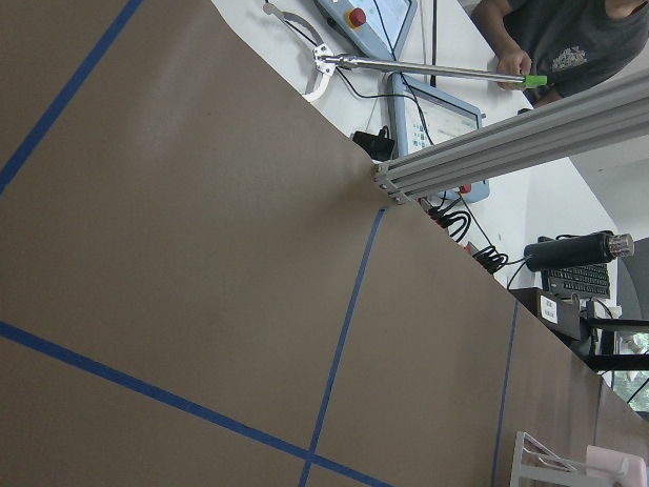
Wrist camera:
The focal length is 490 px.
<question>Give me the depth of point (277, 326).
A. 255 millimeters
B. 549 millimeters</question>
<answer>B.</answer>
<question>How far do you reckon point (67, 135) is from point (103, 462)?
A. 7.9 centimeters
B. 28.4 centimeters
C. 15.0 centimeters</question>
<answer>B.</answer>
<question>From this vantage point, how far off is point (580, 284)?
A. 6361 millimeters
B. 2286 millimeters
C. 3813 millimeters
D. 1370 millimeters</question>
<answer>D.</answer>
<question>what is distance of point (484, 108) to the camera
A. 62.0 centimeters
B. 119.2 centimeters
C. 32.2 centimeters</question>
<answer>B.</answer>
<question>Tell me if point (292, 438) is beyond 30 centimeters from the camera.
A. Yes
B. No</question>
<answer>A.</answer>
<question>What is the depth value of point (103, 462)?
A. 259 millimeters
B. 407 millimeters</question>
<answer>B.</answer>
